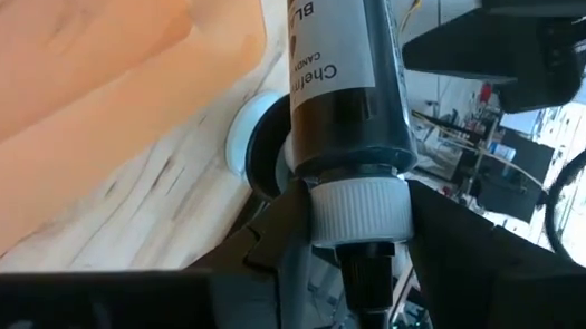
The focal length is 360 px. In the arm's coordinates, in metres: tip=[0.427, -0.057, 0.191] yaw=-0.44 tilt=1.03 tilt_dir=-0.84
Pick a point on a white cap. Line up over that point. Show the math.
White cap: at (359, 205)
Going straight down, the gripper lands at: (23, 29)
Gap right in the picture ≈ -0.014 m (measured in the arm's xy plane; from this camera angle, the point appears right of the landing spot)
Gap up in the picture ≈ 0.013 m (measured in the arm's xy plane; from this camera angle, the point appears below the landing spot)
Picture right, in the arm's axes = (cos(yaw), sin(yaw)) = (cos(-0.44), sin(-0.44)) = (0.905, -0.426)
Picture up, in the arm's axes = (-sin(yaw), cos(yaw)) = (0.426, 0.905)
Move = gap right * picture right + gap up * picture up = -0.014 * (0.905, -0.426) + 0.013 * (0.426, 0.905) = (-0.007, 0.018) m
New position = tip + move = (0.427, -0.057) + (-0.007, 0.018) = (0.420, -0.039) m
Length of the move = sqrt((-0.007)^2 + 0.018^2) = 0.019 m
Lined up before the move (within 0.02 m)? 0.019 < 0.02, so yes
